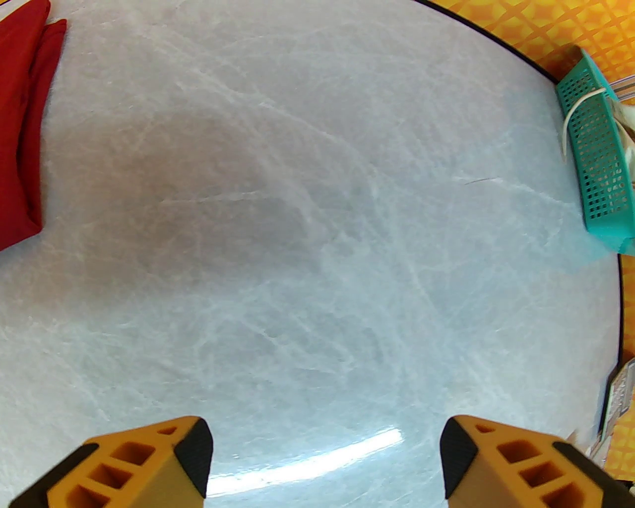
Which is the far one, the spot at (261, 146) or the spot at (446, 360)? spot at (446, 360)
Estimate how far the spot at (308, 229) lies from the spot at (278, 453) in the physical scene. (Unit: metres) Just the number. 0.139
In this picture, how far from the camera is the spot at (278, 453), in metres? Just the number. 0.178
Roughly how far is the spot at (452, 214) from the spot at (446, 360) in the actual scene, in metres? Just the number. 0.114
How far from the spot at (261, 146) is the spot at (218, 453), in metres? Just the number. 0.186
